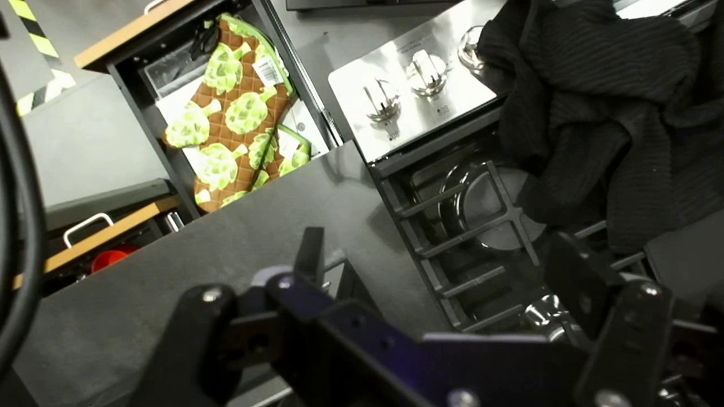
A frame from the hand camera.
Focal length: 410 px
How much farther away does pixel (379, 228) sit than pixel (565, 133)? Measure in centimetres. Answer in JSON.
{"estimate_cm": 14.9}

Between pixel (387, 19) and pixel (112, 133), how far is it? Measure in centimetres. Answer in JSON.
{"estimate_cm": 101.4}

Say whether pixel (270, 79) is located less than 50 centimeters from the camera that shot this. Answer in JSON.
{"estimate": false}

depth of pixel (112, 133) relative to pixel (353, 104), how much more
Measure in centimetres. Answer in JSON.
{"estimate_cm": 88.2}

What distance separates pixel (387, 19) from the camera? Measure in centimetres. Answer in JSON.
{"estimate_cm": 138.0}

